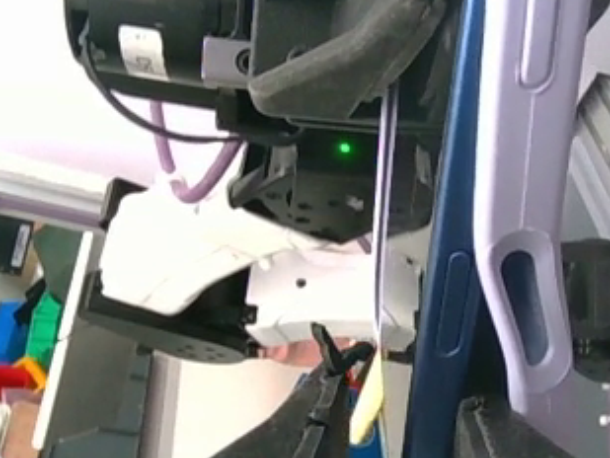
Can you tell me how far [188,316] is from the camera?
1.628ft

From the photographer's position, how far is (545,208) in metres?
0.093

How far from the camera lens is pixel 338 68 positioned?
5.01 inches

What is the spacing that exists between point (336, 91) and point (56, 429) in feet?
3.068

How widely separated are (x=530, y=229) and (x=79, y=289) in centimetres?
89.9

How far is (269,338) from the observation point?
1.660ft

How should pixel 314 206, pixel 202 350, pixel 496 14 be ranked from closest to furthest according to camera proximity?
pixel 496 14 < pixel 314 206 < pixel 202 350

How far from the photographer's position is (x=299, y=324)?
49.3cm

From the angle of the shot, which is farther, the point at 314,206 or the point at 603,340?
the point at 603,340

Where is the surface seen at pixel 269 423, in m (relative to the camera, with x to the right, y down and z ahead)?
(-0.005, 0.027, 0.108)

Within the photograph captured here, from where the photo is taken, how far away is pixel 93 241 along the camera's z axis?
95.1cm

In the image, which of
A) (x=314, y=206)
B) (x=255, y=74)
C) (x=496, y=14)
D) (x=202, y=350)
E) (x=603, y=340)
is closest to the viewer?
(x=496, y=14)

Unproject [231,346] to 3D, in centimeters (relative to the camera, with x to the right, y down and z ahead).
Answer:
(-4.6, 7.6, 50.7)

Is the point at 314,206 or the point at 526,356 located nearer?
the point at 526,356

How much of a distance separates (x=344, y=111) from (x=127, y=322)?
36.8 cm

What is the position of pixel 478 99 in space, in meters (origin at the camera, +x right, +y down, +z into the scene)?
(0.021, -0.016, 0.092)

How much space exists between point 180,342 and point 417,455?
0.404 metres

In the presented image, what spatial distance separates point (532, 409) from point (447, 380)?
0.013 m

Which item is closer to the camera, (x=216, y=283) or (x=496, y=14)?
(x=496, y=14)

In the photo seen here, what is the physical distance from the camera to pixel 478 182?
0.093 m

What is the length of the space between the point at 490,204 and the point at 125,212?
0.410 m

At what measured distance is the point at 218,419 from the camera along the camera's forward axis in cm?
274.0

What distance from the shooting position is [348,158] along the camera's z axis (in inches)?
11.58
